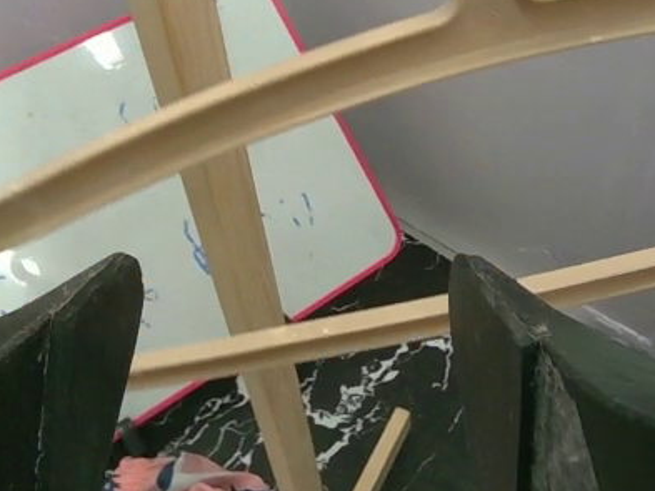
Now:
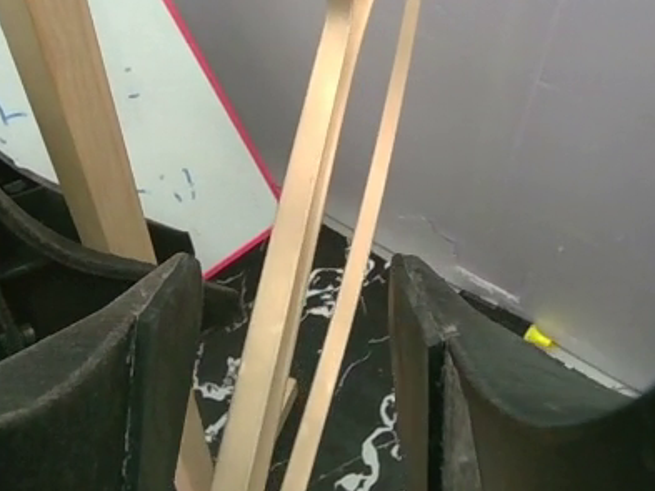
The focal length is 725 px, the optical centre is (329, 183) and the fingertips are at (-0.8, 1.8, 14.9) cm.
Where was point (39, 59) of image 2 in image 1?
[171, 59]
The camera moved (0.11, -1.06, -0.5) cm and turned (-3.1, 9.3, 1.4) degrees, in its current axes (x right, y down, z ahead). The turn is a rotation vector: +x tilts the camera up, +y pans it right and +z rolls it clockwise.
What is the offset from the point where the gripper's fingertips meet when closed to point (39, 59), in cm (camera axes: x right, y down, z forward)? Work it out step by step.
Same point in image 1: (171, 59)
Lens distortion: small
Corrected for the turn = (171, 59) rotated by (3.1, -9.3, -1.4) degrees = (36, 16)
Parallax in y = 16 − 59 = -43 px
Pixels from centre = 16 − 183 = -167 px
Depth = (focal length × move down − pixels from centre × move ahead) / parallax = (725 × (-1.06) − (-167) × (-0.5)) / (-43) = (-768.5 − 83.5) / (-43) = -852 / (-43) = 19.8 cm
Right of the camera = (x − centre x) × depth / focal length = (39 − 329) × 19.8 / 725 = -7.9 cm
Down from the camera = (y − centre y) × depth / focal length = (59 − 183) × 19.8 / 725 = -3.4 cm
From the fingertips = (right, down, depth) − fingertips = (-7.9, -3.4, 19.8) − (-0.8, 1.8, 14.9) = (-7.1, -5.2, 4.9) cm
If I closed now, would that point be between the fingertips? no
